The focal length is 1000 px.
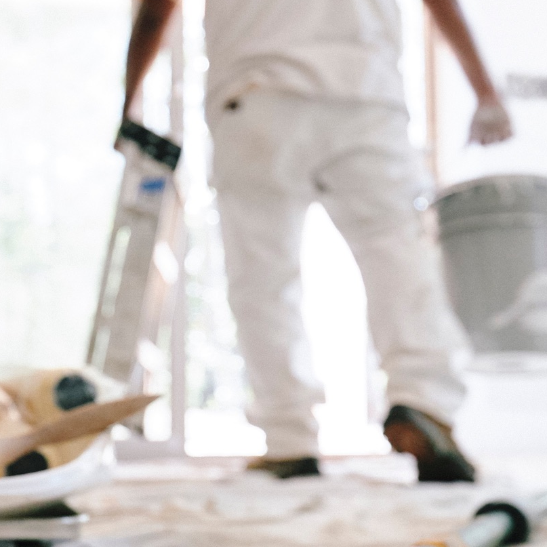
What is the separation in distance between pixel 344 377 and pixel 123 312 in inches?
79.5

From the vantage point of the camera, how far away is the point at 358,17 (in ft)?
7.15

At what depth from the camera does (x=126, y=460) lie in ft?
10.4

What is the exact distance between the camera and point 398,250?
2174 millimetres

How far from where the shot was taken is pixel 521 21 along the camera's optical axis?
155 inches

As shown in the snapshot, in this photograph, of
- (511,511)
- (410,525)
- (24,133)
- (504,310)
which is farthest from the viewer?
(24,133)

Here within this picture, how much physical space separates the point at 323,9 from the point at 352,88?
0.18m

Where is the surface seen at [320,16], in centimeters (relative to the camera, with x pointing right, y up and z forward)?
(9, 53, 216)

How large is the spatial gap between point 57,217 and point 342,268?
116 cm

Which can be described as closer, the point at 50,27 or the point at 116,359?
the point at 116,359

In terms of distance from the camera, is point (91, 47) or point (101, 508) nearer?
point (101, 508)

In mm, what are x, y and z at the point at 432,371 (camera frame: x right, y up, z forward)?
(328, -207, 2141)

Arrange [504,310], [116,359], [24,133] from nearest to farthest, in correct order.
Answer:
[116,359], [504,310], [24,133]

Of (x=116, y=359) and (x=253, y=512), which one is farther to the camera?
(x=116, y=359)

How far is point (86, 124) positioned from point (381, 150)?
5.53 ft

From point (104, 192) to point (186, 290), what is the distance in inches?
19.1

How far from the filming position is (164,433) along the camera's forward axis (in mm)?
3376

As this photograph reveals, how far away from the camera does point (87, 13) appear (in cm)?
366

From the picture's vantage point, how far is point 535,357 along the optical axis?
98.5 inches

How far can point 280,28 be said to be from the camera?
216 cm

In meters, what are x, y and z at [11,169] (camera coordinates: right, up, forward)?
(-0.93, 0.37, 3.50)

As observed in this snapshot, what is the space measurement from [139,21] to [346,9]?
0.45m

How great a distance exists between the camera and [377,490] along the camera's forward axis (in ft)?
5.94
